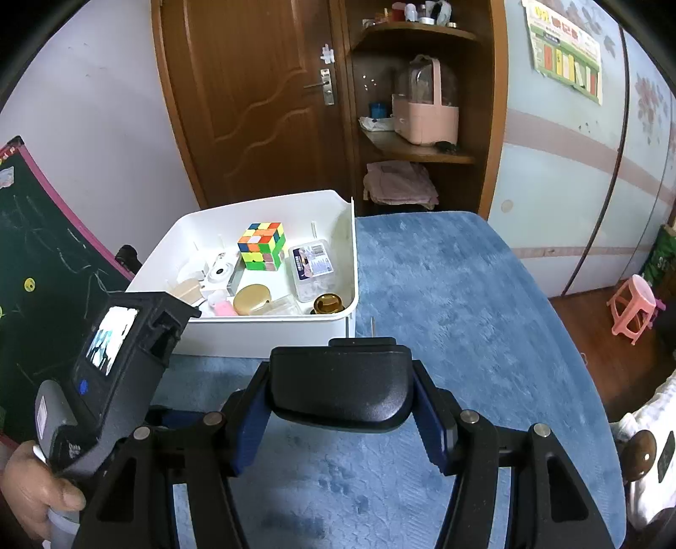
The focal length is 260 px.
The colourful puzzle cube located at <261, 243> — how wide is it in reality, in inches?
2.7 inches
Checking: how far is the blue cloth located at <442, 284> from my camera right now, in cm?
33.7 centimetres
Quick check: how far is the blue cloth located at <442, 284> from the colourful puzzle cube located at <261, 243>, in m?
0.257 metres
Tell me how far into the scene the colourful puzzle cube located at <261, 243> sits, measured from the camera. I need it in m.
0.350 metres
